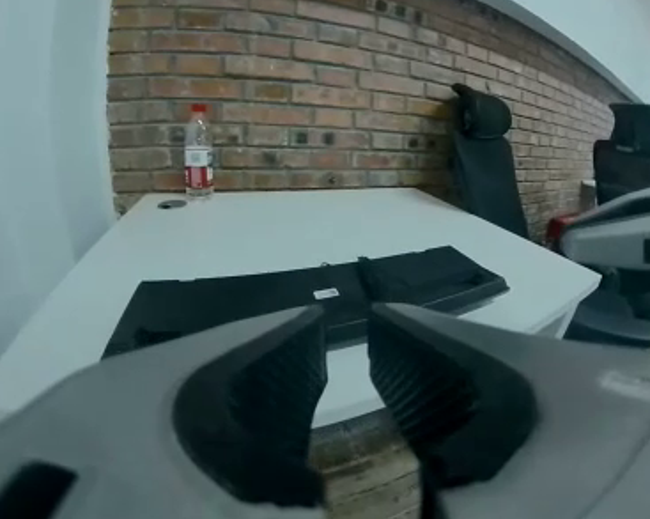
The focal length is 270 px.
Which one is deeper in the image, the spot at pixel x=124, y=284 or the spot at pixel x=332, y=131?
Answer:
The spot at pixel x=332, y=131 lies farther out.
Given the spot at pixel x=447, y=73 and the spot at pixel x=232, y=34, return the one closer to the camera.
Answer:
It's the spot at pixel x=232, y=34.
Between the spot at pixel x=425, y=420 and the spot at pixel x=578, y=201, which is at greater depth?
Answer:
The spot at pixel x=578, y=201, I'd say.
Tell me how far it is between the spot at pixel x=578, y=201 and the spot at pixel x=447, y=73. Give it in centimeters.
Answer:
My estimate is 142.1 centimetres.
